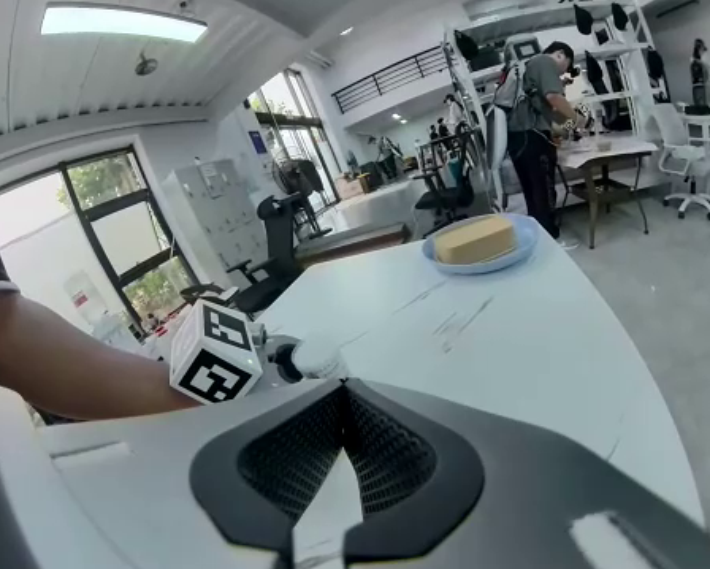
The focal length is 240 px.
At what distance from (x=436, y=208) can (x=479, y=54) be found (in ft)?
4.88

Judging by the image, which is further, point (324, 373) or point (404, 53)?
point (404, 53)

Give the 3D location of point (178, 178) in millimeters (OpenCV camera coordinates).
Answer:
(-1940, -1130, 2096)

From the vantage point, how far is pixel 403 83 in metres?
4.45

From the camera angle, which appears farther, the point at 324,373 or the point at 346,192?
the point at 346,192

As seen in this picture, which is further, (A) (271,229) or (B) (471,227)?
(A) (271,229)

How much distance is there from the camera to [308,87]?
4.29 m

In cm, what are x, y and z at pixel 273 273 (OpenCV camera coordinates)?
(-64.5, -8.3, 182.8)

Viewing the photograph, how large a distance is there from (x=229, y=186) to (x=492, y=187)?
10.476 ft

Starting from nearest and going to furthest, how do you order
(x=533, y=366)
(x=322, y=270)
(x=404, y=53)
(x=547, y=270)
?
(x=533, y=366) → (x=547, y=270) → (x=322, y=270) → (x=404, y=53)

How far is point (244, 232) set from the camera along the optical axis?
2.91m

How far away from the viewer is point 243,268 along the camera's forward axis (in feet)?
6.55

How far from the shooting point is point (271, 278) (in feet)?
6.38

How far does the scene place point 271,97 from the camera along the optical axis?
13.013 feet

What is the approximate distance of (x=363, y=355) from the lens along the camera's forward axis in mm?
361

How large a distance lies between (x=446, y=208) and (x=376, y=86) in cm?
435.3

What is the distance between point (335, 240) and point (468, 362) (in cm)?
317.9

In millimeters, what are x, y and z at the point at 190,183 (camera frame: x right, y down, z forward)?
(-1866, -1122, 2239)

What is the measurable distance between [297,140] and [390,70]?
2.83 meters

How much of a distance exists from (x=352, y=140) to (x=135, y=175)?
446.5 cm

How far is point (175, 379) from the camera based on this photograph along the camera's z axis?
18.0 cm

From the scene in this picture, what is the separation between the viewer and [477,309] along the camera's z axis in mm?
343

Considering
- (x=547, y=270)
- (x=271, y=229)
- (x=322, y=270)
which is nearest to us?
(x=547, y=270)
